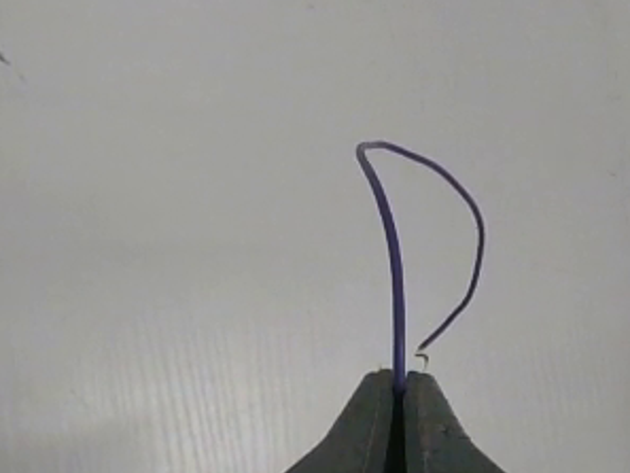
Of point x=225, y=261 and point x=586, y=278, which is a longer way from the camera? Point x=586, y=278.
Q: distance between point x=586, y=278 and point x=438, y=30? Approximately 145 mm.
Which one is more in the foreground, point x=537, y=247 or point x=177, y=355? Point x=177, y=355.
